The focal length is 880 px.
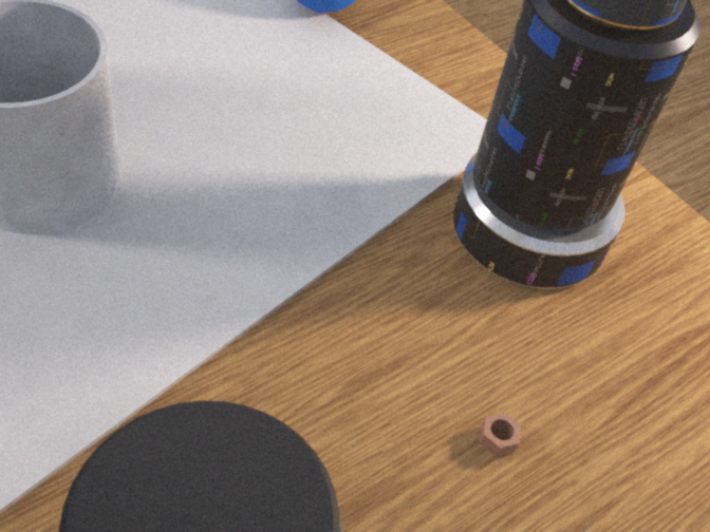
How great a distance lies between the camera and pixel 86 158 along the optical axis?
16.31 inches

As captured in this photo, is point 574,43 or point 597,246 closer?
point 574,43

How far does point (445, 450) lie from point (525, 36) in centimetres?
18.3

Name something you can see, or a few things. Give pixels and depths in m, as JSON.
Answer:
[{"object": "mug", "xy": [18, 144], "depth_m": 0.387}, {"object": "nut", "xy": [504, 425], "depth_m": 0.393}, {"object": "can", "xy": [575, 112], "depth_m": 0.374}]

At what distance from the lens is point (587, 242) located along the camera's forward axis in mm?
431

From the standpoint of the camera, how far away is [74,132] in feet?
1.305

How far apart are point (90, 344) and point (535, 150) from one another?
8.64 inches

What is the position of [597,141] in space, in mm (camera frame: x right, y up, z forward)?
(106, 54, 384)

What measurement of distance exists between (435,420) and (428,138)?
0.613 ft

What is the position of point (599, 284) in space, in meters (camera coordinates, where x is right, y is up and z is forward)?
(0.128, -0.010, 0.461)

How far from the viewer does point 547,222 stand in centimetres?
42.3

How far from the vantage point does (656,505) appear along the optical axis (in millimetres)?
382

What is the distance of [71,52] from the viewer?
1.439 ft

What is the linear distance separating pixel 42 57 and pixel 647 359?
33.9 centimetres

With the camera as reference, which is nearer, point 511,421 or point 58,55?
point 511,421

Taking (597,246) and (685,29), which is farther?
(597,246)

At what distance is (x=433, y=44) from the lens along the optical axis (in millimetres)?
579

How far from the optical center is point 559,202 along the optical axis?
0.413m
